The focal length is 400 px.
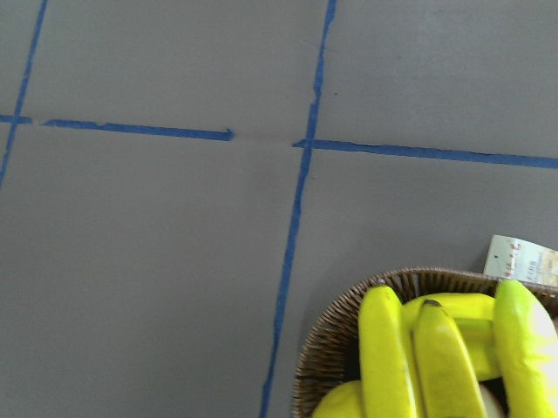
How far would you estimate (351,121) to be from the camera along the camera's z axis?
428 millimetres

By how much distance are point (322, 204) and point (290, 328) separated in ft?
0.433

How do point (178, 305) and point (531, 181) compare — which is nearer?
point (531, 181)

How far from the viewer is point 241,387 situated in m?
0.413

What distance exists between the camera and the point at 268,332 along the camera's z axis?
0.415m

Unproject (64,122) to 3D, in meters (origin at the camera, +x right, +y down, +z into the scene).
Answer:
(-0.275, -0.109, 0.514)

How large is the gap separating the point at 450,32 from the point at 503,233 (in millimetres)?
213

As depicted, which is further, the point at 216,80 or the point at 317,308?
the point at 216,80

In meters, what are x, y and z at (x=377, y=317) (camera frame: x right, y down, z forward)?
(0.074, 0.083, 0.305)

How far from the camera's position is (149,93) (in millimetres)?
492

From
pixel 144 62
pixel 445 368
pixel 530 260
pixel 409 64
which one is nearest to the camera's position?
pixel 445 368

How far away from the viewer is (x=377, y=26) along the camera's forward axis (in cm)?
43.7

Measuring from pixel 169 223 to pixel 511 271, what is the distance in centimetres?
35.0

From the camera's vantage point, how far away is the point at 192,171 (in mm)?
462

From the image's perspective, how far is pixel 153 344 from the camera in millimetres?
442

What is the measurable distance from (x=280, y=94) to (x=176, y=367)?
0.320 m

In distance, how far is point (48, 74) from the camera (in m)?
0.532

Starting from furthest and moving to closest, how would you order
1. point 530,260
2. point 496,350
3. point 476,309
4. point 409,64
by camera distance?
point 409,64
point 530,260
point 476,309
point 496,350

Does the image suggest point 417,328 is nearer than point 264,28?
Yes

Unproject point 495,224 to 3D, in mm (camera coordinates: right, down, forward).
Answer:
(204, 16, 381)

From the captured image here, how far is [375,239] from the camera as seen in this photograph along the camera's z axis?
404mm

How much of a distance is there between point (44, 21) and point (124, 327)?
1.405 feet

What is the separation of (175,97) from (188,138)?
0.056 m
